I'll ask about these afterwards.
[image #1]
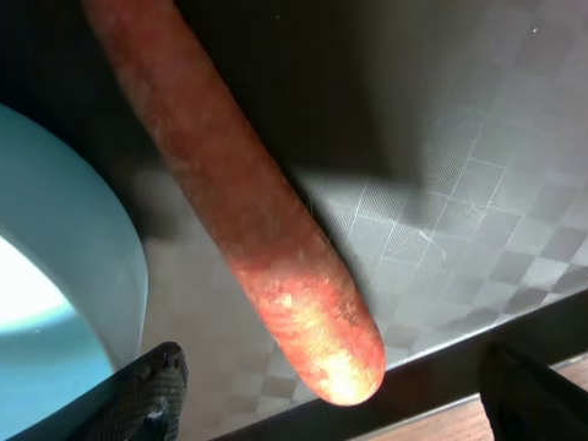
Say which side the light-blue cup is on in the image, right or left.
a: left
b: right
a: left
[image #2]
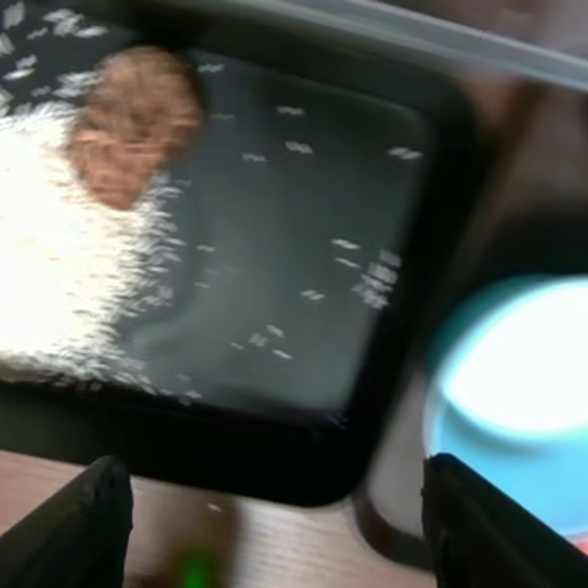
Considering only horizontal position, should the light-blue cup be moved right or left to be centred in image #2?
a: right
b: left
b: left
